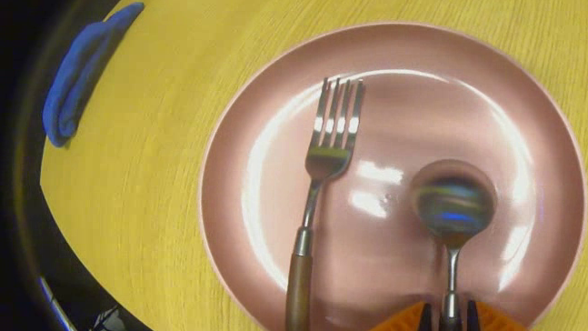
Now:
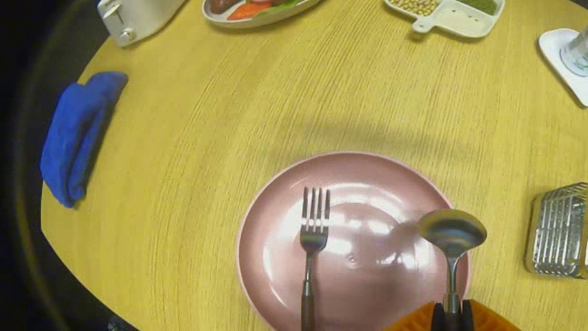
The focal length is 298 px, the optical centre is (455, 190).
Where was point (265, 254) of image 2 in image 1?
[252, 182]
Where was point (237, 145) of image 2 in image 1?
[246, 41]
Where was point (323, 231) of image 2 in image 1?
[348, 143]
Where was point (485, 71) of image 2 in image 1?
out of view
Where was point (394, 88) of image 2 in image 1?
out of view
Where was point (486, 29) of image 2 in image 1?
out of view
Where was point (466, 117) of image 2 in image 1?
[564, 23]
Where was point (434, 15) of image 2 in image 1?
out of view
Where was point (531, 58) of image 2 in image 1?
out of view
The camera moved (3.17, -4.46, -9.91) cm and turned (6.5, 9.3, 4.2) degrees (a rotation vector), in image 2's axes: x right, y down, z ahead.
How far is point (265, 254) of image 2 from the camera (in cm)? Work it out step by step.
Match in image 1: (252, 182)
Lens distortion: too large to triangulate
Depth by eye ≈ 21.7 cm
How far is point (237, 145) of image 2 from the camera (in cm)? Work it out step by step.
Match in image 1: (246, 41)
Lens distortion: too large to triangulate
Depth by eye ≈ 23.4 cm
